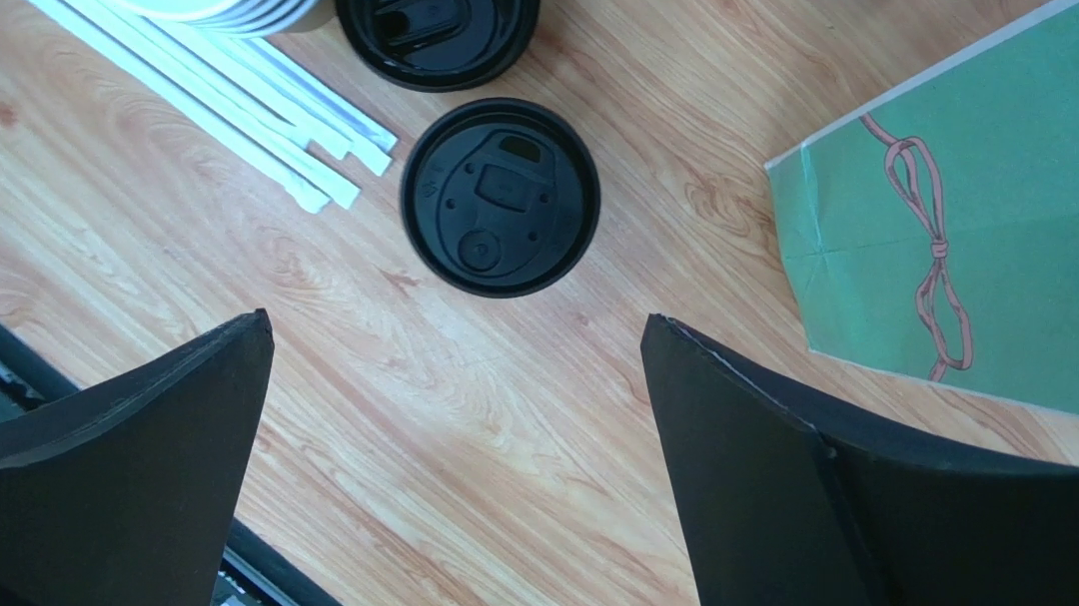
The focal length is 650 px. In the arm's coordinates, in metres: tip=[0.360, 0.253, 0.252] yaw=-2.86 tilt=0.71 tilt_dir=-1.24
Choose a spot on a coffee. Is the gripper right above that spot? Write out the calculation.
Coffee: pixel (501, 197)
Where the gripper would land: (472, 240)
Error right in the picture ≈ 0.013 m
Error up in the picture ≈ 0.018 m
Picture right, in the arm's axes = (cos(yaw), sin(yaw)) = (cos(-2.86), sin(-2.86)) = (-0.961, -0.278)
Picture up, in the arm's axes = (-sin(yaw), cos(yaw)) = (0.278, -0.961)
Move = error right * picture right + error up * picture up = 0.013 * (-0.961, -0.278) + 0.018 * (0.278, -0.961) = (-0.007, -0.021) m
Goal = tip + move = (0.360, 0.253) + (-0.007, -0.021) = (0.353, 0.232) m
Distance to move = sqrt((-0.007)^2 + (-0.021)^2) = 0.022 m
Lined up (within 0.02 m)? 0.022 >= 0.02, so no
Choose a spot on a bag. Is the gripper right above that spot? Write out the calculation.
Bag: pixel (967, 210)
Where the gripper would land: (472, 240)
Error right in the picture ≈ 0.164 m
Error up in the picture ≈ 0.019 m
Picture right, in the arm's axes = (cos(yaw), sin(yaw)) = (cos(-2.86), sin(-2.86)) = (-0.961, -0.278)
Picture up, in the arm's axes = (-sin(yaw), cos(yaw)) = (0.278, -0.961)
Move = error right * picture right + error up * picture up = 0.164 * (-0.961, -0.278) + 0.019 * (0.278, -0.961) = (-0.152, -0.064) m
Goal = tip + move = (0.360, 0.253) + (-0.152, -0.064) = (0.208, 0.189) m
Distance to move = sqrt((-0.152)^2 + (-0.064)^2) = 0.165 m
Lined up (within 0.02 m)? 0.165 >= 0.02, so no
